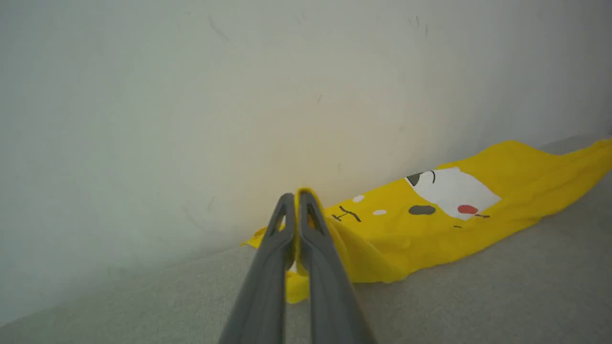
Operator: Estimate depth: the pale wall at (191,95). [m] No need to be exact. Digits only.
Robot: 0.28
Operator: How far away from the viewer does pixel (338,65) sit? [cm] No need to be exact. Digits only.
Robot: 31
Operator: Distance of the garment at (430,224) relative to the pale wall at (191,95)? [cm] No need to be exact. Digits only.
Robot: 33
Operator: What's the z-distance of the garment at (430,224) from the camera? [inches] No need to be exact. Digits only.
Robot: 11
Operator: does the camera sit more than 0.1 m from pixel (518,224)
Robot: Yep
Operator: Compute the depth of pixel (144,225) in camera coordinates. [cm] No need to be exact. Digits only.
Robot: 35
